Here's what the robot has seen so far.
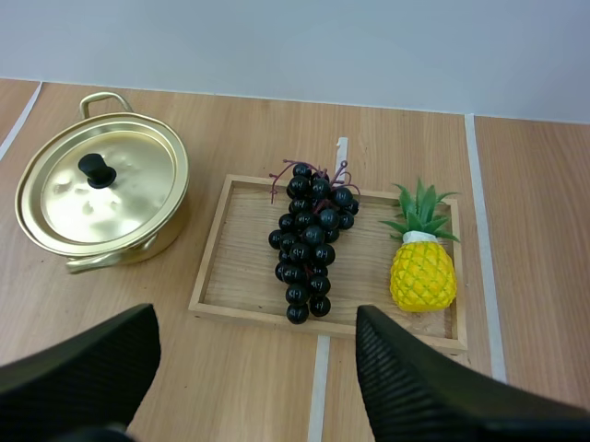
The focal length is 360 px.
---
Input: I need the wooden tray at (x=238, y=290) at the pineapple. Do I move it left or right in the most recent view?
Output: right
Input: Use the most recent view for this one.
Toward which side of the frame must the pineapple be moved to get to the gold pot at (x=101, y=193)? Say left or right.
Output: left
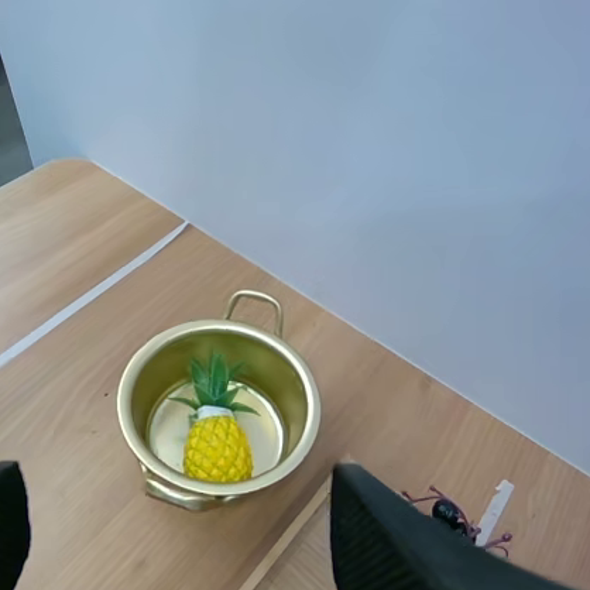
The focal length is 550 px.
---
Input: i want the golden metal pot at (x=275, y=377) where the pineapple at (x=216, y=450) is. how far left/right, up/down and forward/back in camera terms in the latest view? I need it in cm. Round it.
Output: left: 5, then down: 5, then back: 7
